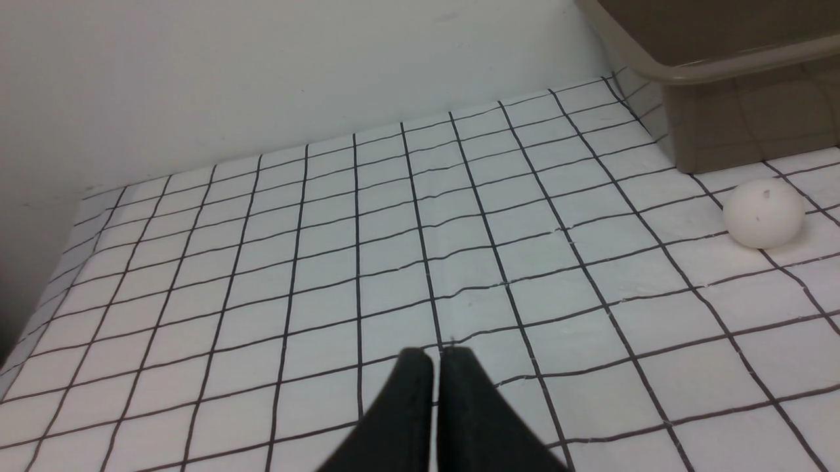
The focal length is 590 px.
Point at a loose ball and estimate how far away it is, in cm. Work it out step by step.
Position in the image: (764, 213)
Edges: (759, 179), (769, 248)
Span in the image = √((769 − 759)² + (248 − 179)²) = 70 px
True span ≈ 4.0 cm
Distance = focal length × true span / span in the image = 590 × 4.0 / 70 = 33.7 cm
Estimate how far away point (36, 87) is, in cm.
55.5
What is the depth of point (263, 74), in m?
0.560
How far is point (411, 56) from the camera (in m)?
0.557
